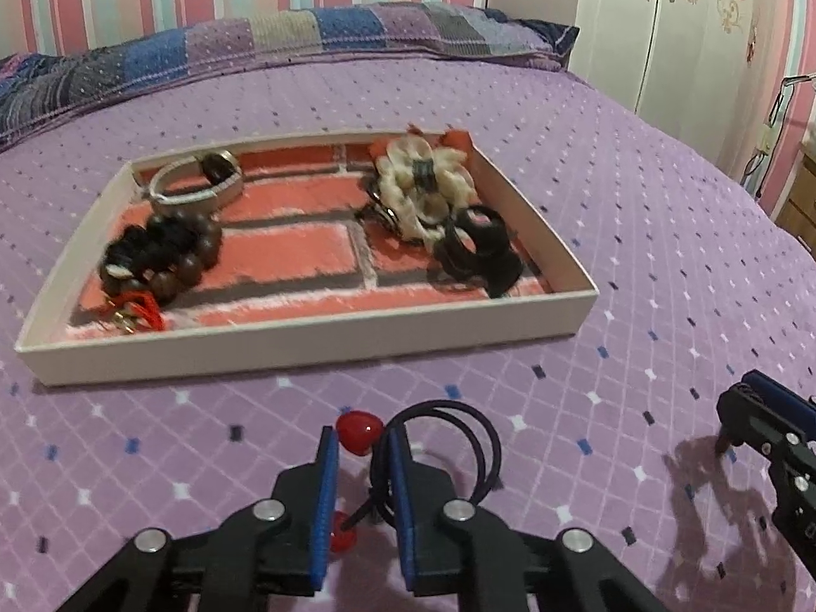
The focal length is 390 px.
Ignore everything else; how wide is the red bead at pixel (x=358, y=428)? 14 millimeters
How far does the tray lie from the point of view of this shot? 177 millimeters
